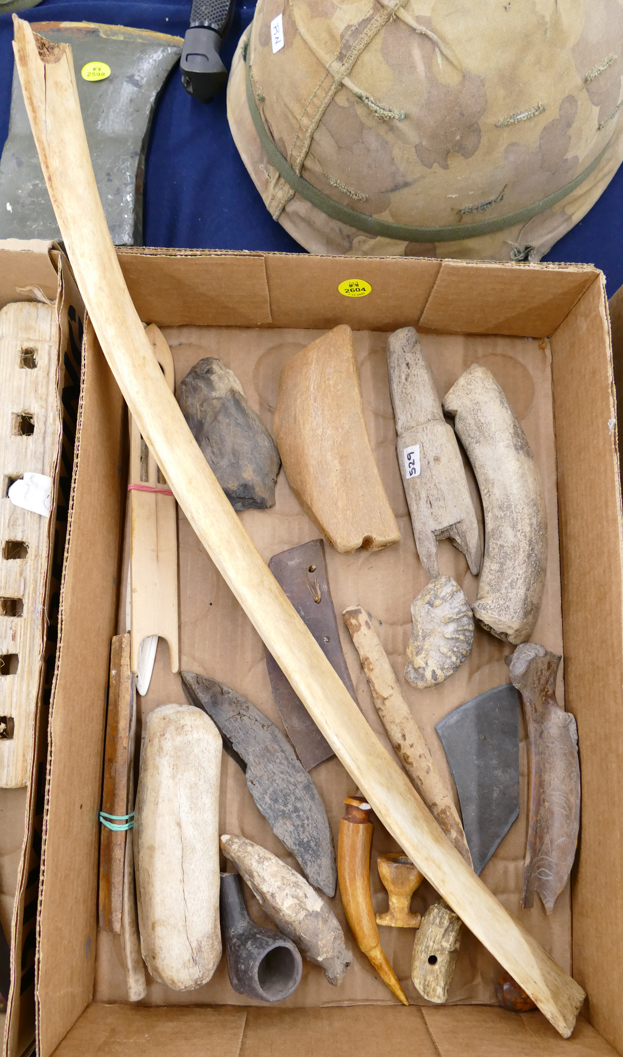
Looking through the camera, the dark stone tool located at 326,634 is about 44.6cm away.
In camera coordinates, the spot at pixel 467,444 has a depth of 45.6cm.
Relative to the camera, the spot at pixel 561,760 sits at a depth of 42.0cm.
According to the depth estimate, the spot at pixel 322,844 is 42.1cm from the camera.
